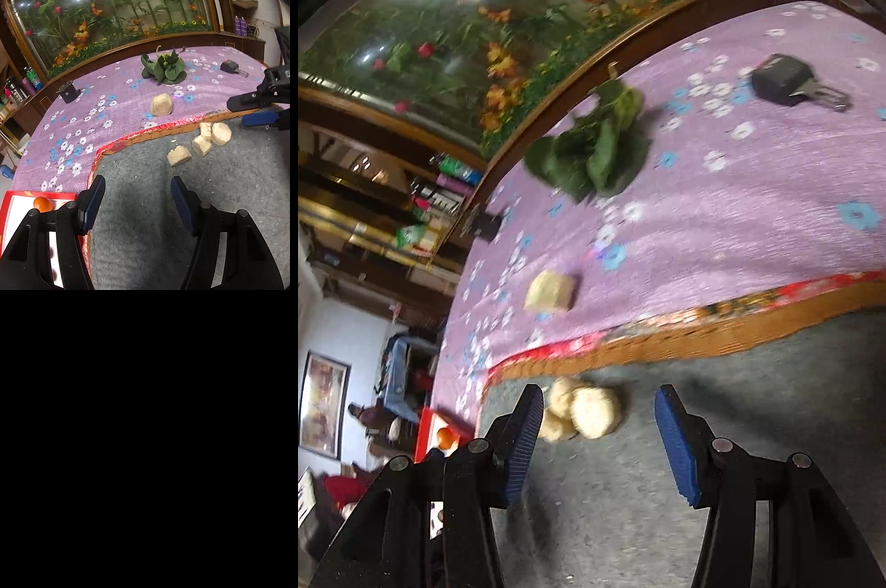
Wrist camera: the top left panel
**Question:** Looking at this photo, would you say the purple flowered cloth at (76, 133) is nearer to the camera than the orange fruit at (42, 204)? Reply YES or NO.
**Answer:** NO

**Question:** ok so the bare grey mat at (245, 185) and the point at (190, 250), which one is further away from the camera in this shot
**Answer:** the bare grey mat at (245, 185)

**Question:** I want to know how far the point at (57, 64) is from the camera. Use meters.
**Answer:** 0.992 m

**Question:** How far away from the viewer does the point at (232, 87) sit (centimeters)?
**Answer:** 25.7 cm

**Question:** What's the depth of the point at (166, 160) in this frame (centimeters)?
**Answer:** 18.3 cm

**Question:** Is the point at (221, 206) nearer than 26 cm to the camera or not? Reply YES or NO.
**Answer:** YES

